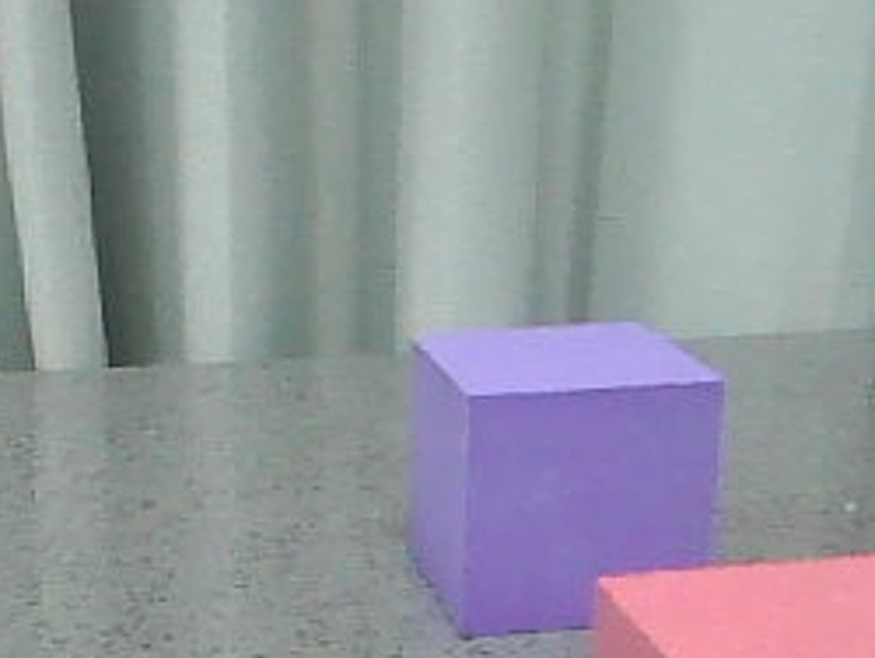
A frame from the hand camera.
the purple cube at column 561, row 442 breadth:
7.5 centimetres
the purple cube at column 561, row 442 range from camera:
39.1 centimetres
